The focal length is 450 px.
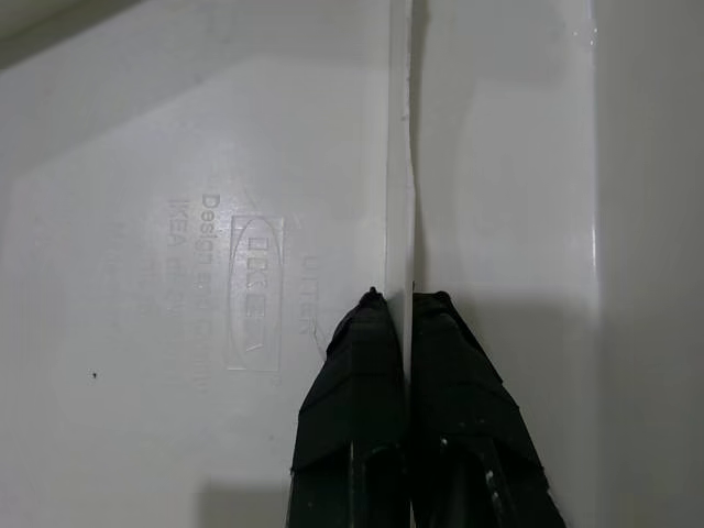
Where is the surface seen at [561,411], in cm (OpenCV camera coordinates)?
(4.9, 3.5, 10.2)

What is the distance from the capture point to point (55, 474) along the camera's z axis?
11.0 cm

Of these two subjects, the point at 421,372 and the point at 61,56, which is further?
the point at 61,56

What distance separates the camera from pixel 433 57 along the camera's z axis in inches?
4.45

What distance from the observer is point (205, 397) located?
10.9cm

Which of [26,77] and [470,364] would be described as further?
[26,77]

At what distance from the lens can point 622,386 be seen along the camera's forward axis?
0.335 feet

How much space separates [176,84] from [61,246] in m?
0.052

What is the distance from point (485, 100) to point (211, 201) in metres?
0.075

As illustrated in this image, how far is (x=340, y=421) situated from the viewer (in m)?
0.062

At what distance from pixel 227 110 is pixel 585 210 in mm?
95

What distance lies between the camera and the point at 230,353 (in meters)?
0.109

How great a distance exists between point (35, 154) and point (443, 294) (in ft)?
0.366

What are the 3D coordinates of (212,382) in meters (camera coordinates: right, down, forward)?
(-0.034, 0.029, 0.109)

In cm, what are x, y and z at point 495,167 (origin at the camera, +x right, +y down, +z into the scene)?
(3.6, -2.4, 11.1)

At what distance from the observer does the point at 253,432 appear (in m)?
0.108

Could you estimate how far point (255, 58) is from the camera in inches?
4.55

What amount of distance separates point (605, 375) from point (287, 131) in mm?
99

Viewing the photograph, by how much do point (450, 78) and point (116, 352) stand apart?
110 mm

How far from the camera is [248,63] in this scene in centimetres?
11.6
